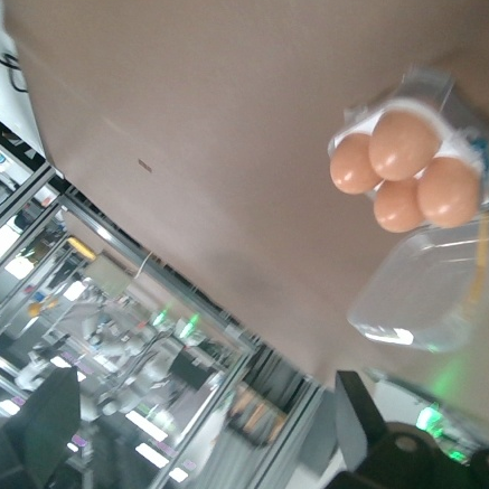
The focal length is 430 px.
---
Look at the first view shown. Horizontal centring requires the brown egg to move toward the left.
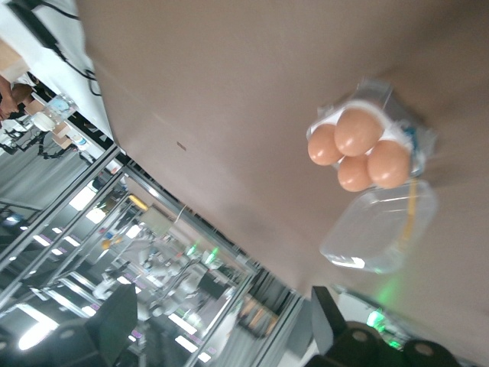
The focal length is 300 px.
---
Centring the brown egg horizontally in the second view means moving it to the left.
